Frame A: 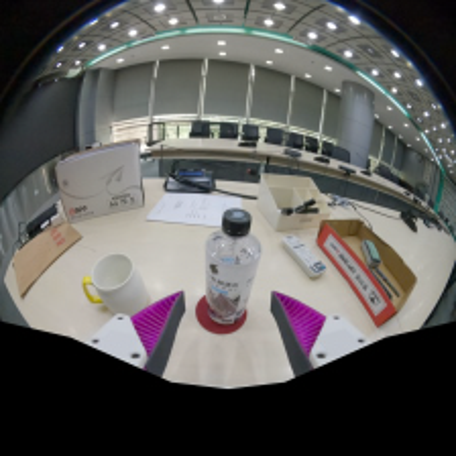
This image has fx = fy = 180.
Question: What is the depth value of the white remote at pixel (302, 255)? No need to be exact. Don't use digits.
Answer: thirty-nine centimetres

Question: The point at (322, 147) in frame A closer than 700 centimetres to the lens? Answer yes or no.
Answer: yes

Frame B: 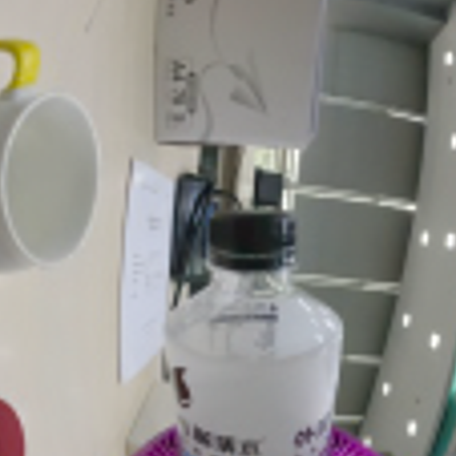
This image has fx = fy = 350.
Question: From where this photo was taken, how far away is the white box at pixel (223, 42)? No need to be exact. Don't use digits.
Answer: forty-three centimetres

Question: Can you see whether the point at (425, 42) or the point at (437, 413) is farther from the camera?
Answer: the point at (425, 42)

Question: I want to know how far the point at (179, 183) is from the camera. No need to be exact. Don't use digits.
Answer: sixty-five centimetres

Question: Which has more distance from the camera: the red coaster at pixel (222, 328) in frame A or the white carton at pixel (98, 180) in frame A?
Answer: the white carton

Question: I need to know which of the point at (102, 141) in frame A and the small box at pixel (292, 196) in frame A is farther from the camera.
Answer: the point at (102, 141) in frame A

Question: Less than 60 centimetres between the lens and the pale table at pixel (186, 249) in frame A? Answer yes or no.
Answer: yes

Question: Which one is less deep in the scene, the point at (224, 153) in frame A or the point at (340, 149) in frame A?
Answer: the point at (224, 153) in frame A

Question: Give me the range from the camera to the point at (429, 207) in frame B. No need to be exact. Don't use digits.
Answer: four hundred thirty-six centimetres

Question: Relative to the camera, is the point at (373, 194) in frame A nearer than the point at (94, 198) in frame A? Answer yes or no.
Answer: no

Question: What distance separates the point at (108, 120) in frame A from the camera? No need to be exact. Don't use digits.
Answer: three hundred thirty-three centimetres

